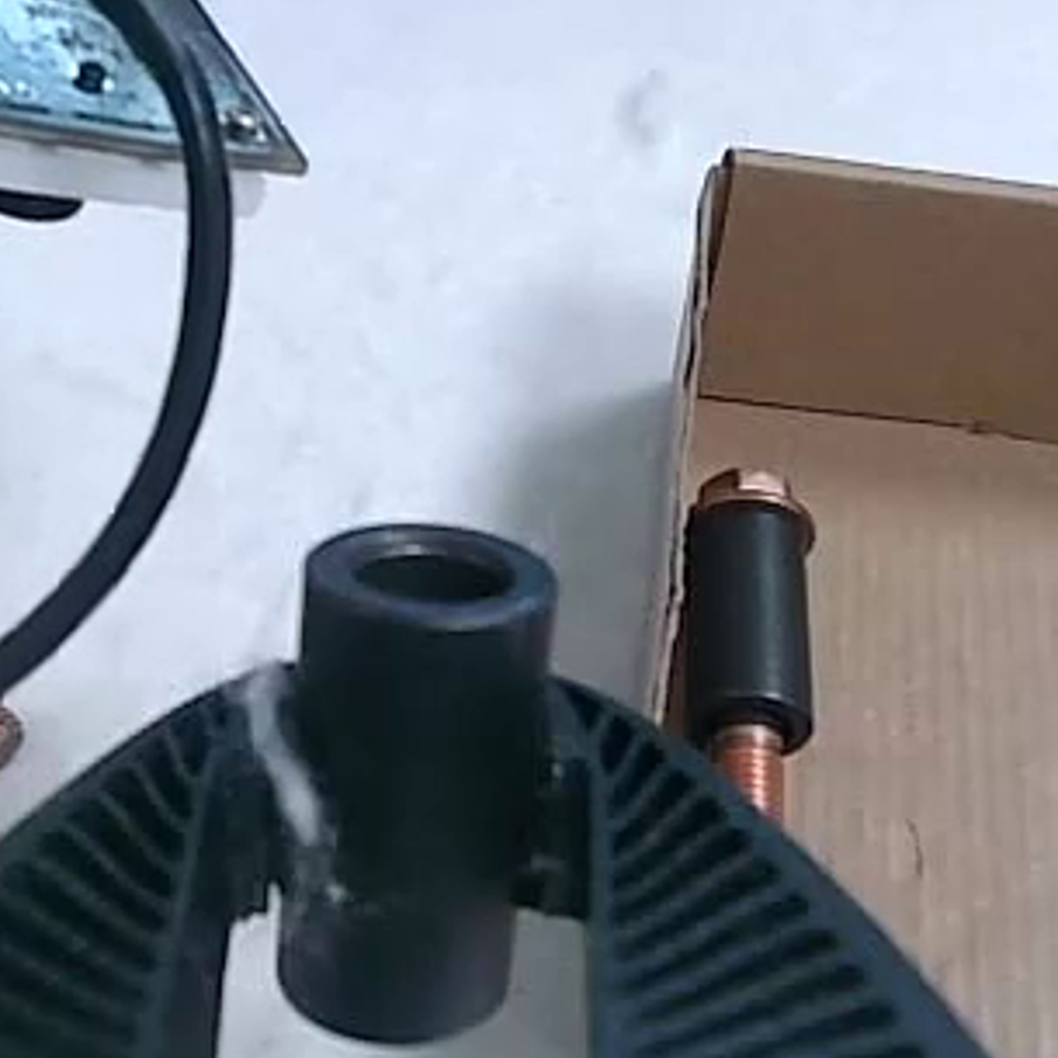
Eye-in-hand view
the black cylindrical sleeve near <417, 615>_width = 1.8 cm.
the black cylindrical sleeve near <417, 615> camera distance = 11.4 cm.
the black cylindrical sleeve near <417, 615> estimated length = 4.1 cm.
